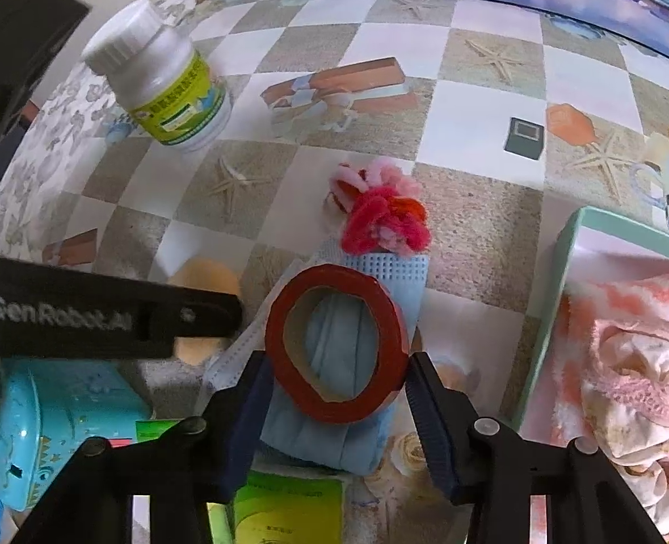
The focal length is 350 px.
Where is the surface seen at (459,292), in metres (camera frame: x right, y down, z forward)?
(0.053, 0.009, 0.141)

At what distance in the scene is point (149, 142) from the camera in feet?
0.77

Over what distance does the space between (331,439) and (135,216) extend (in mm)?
190

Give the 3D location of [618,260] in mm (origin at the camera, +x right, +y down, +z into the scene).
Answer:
(123, -5, 115)

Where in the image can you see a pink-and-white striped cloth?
(642,305)

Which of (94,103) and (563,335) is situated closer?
(563,335)

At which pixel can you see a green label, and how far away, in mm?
(171, 89), 160 mm

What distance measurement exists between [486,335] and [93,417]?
176mm

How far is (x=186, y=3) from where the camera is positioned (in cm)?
32.9

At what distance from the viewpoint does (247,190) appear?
0.19 m

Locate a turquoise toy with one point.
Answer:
(46, 424)

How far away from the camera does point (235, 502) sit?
0.12m

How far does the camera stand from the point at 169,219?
0.20m

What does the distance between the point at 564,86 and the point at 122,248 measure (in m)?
0.30

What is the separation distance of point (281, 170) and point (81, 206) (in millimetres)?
192

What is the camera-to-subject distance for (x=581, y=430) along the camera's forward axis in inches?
3.29

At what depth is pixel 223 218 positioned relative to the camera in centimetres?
18.6

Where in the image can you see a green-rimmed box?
[565,276]

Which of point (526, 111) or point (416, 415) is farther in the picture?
point (526, 111)

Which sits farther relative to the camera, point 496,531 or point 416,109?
point 416,109

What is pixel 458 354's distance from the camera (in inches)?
5.26

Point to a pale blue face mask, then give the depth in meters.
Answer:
[325, 446], 0.120 meters

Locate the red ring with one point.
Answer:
[338, 342]
